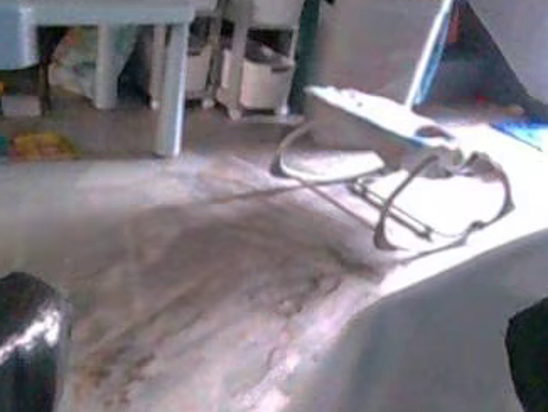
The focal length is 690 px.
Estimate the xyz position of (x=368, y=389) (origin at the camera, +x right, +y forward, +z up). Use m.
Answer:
(0.041, 0.297, -0.081)

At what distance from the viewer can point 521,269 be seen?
0.961 feet

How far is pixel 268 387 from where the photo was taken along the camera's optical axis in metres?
1.20

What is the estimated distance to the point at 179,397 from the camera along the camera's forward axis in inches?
44.57

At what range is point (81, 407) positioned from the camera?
1.07 m

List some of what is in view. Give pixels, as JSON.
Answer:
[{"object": "white sheet", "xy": [501, 389]}]

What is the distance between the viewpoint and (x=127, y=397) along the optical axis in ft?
3.64

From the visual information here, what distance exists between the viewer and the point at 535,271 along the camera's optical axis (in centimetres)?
29.4

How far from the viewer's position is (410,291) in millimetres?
288

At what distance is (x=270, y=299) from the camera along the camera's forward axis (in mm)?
1440
